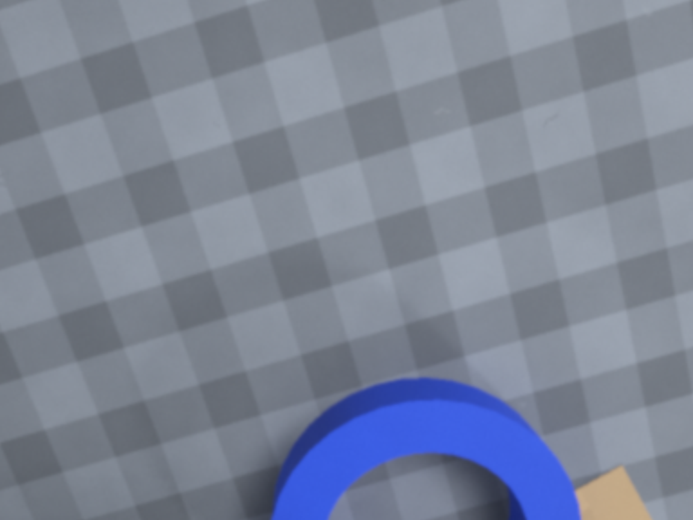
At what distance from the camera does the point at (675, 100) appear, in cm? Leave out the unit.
24.0
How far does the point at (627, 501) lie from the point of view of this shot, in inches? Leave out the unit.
10.3
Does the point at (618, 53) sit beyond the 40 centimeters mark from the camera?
no
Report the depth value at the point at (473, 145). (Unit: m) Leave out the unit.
0.238
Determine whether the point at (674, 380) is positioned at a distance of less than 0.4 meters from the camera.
yes
